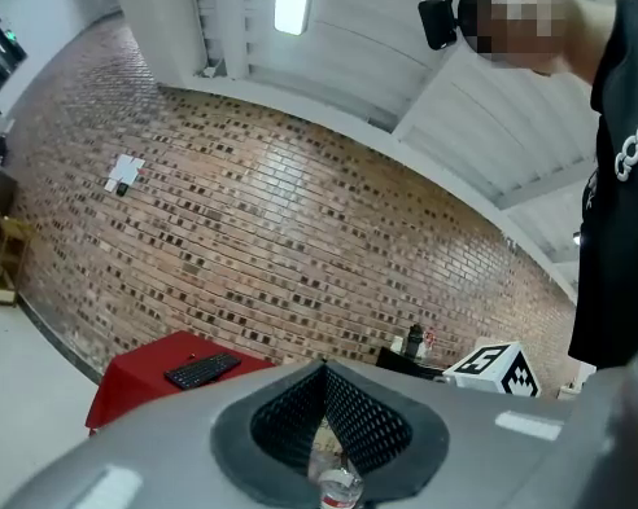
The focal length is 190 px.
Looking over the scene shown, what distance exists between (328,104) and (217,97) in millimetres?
990

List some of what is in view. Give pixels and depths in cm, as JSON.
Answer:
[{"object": "keyboard", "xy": [201, 369], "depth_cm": 65.9}]

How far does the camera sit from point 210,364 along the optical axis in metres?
0.73

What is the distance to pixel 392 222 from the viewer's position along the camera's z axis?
139.2 cm

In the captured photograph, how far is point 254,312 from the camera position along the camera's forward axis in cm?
112.1

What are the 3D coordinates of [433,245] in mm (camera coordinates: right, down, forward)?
(917, -80, 1431)

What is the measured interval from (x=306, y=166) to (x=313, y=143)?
22.7 cm

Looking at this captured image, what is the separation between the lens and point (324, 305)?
120.3 centimetres

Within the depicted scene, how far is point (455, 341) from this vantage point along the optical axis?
52.62 inches

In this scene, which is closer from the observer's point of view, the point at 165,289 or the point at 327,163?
the point at 165,289

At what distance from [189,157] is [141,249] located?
2.374ft

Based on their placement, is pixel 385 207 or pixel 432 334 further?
pixel 385 207

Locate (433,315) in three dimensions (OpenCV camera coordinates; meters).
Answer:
(0.884, 0.465, 1.331)

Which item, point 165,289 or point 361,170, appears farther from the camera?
point 361,170

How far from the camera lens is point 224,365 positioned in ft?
2.55

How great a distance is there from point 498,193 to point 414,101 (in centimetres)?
150.3

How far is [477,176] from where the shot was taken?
5.587 ft

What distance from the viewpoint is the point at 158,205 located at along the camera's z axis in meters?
1.11
